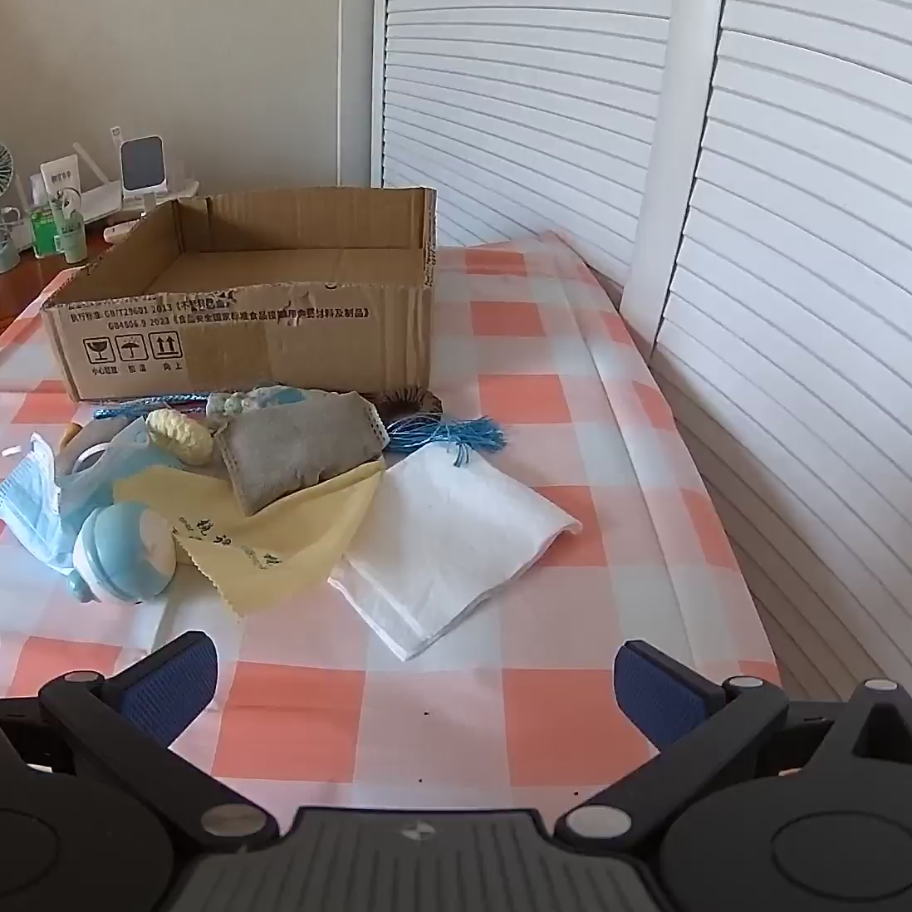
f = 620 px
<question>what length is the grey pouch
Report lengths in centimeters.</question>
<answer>9.0 centimetres.</answer>
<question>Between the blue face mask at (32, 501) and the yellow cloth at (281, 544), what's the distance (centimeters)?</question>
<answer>13.9 centimetres.</answer>
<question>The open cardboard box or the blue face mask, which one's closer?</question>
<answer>The blue face mask.</answer>
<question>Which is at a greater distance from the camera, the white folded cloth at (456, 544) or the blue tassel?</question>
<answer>The blue tassel.</answer>
